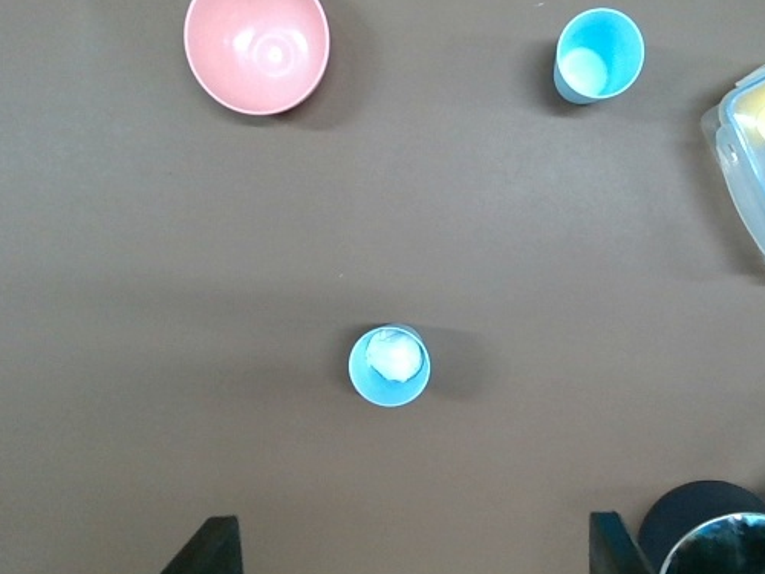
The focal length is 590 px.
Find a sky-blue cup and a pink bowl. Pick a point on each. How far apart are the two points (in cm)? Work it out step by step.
Sky-blue cup: pixel (597, 54), depth ≈ 58.9 cm
Pink bowl: pixel (259, 35), depth ≈ 58.5 cm
Difference in the image plane ≈ 33.7 cm
Depth difference = 58.9 - 58.5 = 0.4 cm
Total distance = √(difference in the image plane² + depth difference²) = √(33.7² + 0.4²) = 33.7 cm
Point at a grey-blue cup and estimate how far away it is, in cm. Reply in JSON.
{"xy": [389, 365], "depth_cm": 62.6}
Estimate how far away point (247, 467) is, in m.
0.664
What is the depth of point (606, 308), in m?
0.632
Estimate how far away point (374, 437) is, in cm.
65.7
